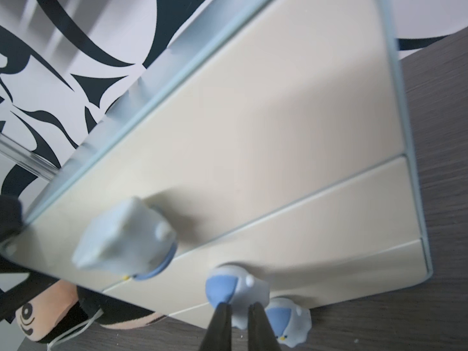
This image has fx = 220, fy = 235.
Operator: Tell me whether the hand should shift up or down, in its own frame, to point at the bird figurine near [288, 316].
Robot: down
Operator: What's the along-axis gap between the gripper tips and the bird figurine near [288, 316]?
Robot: 18 millimetres
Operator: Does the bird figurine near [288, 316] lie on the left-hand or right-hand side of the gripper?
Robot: right
